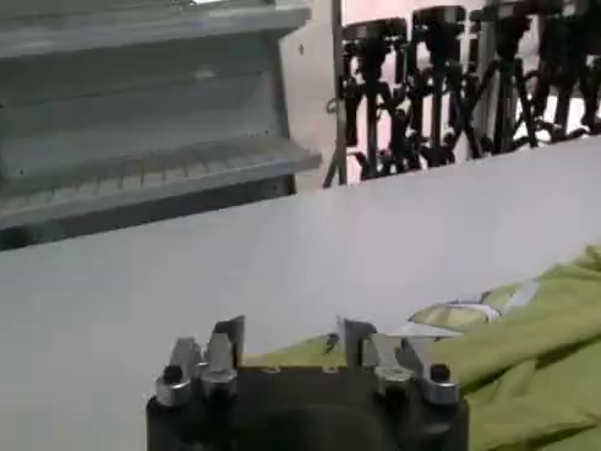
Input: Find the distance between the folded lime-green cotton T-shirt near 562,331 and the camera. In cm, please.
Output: ~30.8 cm
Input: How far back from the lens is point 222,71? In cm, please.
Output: ~130.8 cm
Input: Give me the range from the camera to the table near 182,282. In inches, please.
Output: ~16.6 in
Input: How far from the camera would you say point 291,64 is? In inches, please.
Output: ~53.6 in
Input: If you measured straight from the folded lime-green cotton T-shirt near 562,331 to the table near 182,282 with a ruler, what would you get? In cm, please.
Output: ~33.6 cm
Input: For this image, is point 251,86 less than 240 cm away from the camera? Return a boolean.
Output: true
